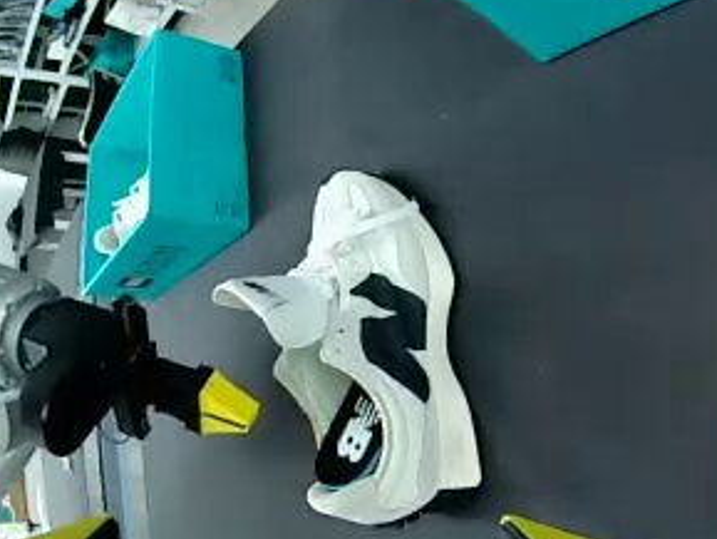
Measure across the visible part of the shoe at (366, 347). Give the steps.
Physical size ~ 13.6 cm
Endpoints: (284, 385), (449, 309)
Size in the image = sqrt((449 - 284)**2 + (385 - 309)**2) = 182 px
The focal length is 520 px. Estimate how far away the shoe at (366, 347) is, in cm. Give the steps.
Depth = focal length * physical size / size in the image = 520 * 13.6 / 182 = 38.9 cm
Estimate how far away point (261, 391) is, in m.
0.618
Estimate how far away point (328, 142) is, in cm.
52.6
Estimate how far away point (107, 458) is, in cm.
131.8
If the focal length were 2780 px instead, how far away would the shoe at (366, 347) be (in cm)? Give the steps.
Depth = focal length * physical size / size in the image = 2780 * 13.6 / 182 = 207.7 cm
